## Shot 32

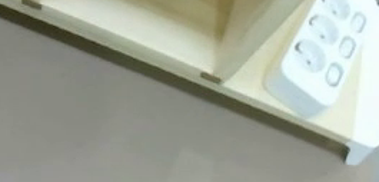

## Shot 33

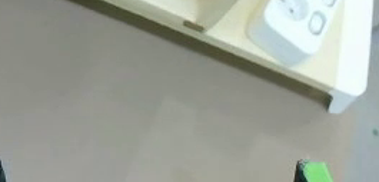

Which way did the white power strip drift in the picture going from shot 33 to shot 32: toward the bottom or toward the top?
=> toward the bottom
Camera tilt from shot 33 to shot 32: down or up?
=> up
